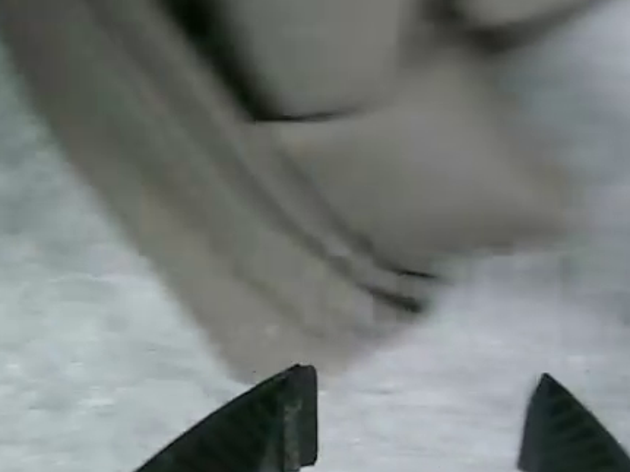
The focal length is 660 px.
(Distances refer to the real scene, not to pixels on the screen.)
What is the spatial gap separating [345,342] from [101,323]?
0.229 feet

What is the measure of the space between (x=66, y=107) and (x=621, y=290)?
147 millimetres

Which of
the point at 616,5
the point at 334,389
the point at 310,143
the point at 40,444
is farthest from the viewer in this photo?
the point at 40,444

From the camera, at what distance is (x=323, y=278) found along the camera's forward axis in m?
0.178

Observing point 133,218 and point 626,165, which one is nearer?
point 626,165

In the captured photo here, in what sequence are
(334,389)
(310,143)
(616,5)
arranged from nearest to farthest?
(616,5)
(310,143)
(334,389)

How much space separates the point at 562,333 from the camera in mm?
178

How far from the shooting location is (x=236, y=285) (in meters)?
0.182

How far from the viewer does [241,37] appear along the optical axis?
0.152 meters

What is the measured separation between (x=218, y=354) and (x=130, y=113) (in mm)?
72

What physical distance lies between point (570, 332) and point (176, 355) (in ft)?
0.371

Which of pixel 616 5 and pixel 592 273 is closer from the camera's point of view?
pixel 616 5

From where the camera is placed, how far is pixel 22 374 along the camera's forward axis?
204 millimetres

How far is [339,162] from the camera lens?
0.533 ft

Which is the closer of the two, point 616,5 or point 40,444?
point 616,5

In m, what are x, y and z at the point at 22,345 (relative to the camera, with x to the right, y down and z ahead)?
(-0.085, 0.032, 0.199)

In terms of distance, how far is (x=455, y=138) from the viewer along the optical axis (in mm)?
156

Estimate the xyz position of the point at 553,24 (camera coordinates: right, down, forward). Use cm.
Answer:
(5.2, -4.6, 14.3)

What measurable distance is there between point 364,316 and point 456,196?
0.043 metres

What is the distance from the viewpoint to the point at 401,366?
18.9 centimetres

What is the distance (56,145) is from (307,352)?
85 mm

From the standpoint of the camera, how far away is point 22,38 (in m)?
0.158

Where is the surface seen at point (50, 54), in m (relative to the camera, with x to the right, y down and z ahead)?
(-0.060, -0.041, 0.159)
